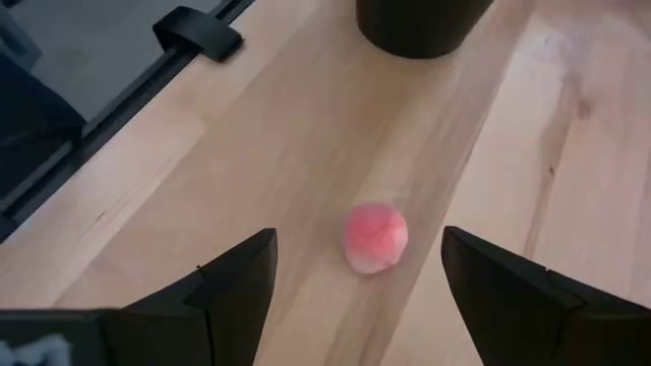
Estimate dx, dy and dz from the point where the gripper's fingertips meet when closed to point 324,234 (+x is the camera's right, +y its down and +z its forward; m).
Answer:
(-0.011, 0.006, 0.056)

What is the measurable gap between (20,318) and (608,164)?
25.0 cm

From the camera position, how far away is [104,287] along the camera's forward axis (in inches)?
5.91

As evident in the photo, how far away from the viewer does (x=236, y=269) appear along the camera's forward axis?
0.074 metres

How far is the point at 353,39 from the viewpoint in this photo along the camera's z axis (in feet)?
0.742

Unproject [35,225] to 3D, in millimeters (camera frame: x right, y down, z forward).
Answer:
(-145, 20, 162)

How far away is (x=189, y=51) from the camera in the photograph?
0.704 feet

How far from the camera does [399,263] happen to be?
6.28 inches

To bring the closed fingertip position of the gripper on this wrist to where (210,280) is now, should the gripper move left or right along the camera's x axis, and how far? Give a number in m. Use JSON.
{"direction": "left", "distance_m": 0.035}

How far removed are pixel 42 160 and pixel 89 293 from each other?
8.2 centimetres

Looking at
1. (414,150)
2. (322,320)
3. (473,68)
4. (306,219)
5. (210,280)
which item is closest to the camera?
(210,280)

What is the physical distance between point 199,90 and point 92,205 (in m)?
0.088

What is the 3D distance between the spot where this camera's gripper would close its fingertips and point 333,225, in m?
0.058

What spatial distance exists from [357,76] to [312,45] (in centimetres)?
4.0

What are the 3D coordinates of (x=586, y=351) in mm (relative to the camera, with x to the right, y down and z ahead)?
(43, 27, 53)

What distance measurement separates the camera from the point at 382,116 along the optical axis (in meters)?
0.198

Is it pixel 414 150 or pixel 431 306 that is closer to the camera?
pixel 431 306

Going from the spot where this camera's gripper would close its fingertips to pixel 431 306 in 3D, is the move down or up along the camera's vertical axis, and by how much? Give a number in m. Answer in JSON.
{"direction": "down", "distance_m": 0.038}

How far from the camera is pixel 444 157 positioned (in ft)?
0.613

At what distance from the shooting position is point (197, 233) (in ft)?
0.534

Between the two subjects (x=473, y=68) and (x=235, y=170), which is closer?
(x=235, y=170)

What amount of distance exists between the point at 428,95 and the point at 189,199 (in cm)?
15.4

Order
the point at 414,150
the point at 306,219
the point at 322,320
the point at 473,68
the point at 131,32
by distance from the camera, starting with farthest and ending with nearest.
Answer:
the point at 131,32 → the point at 473,68 → the point at 414,150 → the point at 306,219 → the point at 322,320

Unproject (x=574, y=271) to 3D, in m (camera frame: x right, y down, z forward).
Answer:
(0.122, 0.043, 0.160)

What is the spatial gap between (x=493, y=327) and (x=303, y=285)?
9.2 centimetres

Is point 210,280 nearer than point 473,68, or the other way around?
point 210,280

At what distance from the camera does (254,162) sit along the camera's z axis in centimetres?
18.1
